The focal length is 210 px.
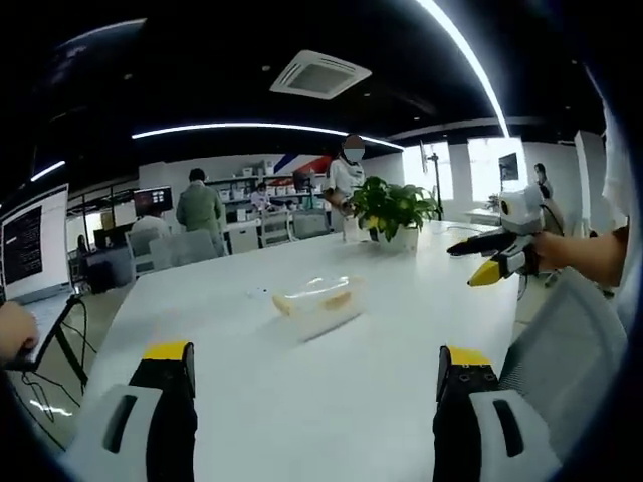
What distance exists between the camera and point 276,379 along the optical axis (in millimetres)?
272

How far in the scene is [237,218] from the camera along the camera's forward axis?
5.37 metres

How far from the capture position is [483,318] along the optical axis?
0.32 meters

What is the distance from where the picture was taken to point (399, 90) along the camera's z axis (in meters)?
2.90

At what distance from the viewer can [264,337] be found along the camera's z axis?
38.0cm

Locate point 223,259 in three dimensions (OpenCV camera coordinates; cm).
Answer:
(-49.4, 5.5, 104.4)

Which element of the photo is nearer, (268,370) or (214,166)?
(268,370)

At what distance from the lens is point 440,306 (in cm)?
41.3

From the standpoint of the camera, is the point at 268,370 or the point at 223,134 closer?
the point at 268,370

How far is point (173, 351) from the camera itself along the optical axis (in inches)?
3.09

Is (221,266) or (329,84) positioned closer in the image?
(221,266)

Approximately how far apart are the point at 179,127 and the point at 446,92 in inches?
209.64

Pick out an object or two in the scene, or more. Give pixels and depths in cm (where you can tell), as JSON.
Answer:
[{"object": "white desk", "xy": [382, 341], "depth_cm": 33.8}, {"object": "clear plastic food container", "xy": [307, 300]}]

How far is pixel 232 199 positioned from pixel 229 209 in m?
0.30

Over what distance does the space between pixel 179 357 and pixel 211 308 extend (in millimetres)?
492

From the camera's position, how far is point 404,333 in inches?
13.73

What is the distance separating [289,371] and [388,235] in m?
0.66

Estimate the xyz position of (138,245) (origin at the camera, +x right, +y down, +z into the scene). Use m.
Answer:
(-2.010, -0.042, 1.755)
